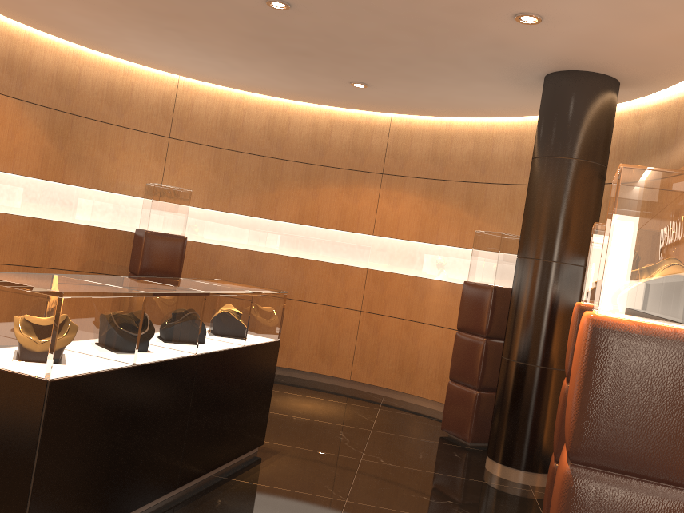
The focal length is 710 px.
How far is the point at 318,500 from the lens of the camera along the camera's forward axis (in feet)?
14.8

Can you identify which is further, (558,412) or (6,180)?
(6,180)

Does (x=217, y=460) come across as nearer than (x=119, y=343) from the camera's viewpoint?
No

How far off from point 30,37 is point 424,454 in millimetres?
5587

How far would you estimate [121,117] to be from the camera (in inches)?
315

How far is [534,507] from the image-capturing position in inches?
198

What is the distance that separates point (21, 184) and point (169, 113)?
1819 mm

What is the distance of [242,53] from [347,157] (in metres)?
2.20

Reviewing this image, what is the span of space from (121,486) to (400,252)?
5160mm

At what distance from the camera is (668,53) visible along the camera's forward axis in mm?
4867

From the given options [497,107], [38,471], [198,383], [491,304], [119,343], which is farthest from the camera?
[497,107]

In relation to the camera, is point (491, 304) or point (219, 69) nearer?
point (491, 304)

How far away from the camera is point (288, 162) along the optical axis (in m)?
8.65

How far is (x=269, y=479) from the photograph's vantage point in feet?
15.8

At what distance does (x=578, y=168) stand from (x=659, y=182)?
343cm

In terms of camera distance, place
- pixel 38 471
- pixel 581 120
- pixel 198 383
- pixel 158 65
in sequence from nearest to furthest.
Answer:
pixel 38 471 < pixel 198 383 < pixel 581 120 < pixel 158 65

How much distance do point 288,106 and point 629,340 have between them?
6936mm

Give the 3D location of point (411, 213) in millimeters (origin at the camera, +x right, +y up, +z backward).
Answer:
(822, 503, -8296)

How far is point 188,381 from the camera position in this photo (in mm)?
4142

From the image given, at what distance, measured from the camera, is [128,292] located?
11.4 ft

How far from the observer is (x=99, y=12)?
6.19m

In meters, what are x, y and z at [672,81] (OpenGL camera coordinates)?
(2.59, 1.37, -5.44)

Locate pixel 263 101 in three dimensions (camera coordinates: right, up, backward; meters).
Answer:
(-0.95, 1.88, -8.61)
